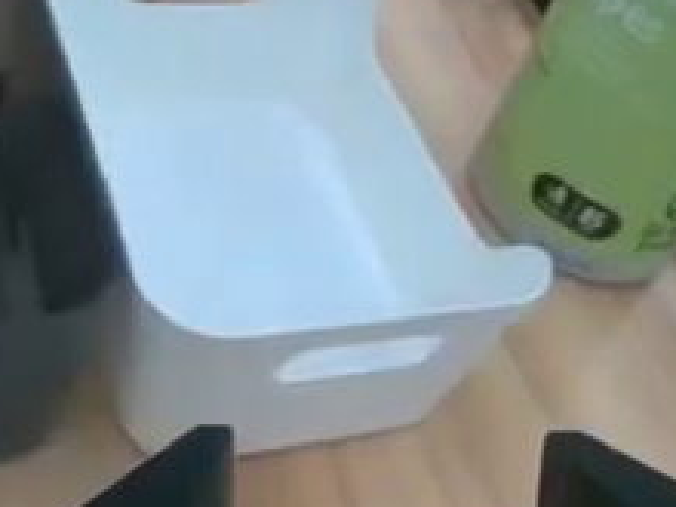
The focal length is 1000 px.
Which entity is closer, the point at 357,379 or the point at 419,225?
the point at 357,379

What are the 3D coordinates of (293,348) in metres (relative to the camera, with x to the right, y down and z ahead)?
(-0.013, 0.027, 0.283)

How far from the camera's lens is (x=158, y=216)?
395mm

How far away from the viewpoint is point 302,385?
0.303 meters

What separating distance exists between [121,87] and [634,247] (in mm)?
230

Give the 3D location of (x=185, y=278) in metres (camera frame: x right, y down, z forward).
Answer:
(-0.058, 0.010, 0.378)

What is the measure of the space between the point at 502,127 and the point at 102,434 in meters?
0.223

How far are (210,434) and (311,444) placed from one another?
0.247 m

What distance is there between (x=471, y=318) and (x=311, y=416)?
63mm

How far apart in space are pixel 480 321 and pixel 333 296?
0.097 m

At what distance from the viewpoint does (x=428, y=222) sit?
0.382 meters

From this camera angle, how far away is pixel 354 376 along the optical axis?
0.309 metres

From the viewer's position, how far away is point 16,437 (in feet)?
0.977

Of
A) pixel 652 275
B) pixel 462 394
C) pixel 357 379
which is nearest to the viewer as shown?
pixel 357 379

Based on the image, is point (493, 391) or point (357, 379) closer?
point (357, 379)

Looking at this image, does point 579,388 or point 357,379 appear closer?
point 357,379

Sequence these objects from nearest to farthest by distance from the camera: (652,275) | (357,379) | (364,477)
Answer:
1. (357,379)
2. (364,477)
3. (652,275)

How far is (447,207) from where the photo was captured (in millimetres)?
370

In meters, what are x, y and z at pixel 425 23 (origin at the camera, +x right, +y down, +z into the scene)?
(0.048, -0.127, 0.558)

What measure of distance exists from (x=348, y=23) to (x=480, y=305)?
6.83 inches

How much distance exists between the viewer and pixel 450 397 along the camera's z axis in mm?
382

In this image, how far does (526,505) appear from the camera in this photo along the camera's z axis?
0.359 metres

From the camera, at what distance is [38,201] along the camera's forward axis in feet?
1.161
